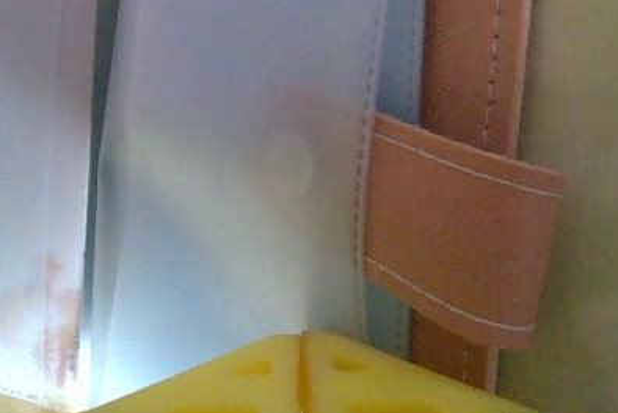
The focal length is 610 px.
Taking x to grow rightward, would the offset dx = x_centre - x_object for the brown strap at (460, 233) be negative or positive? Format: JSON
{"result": "negative"}

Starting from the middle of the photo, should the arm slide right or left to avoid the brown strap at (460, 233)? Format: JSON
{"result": "left"}

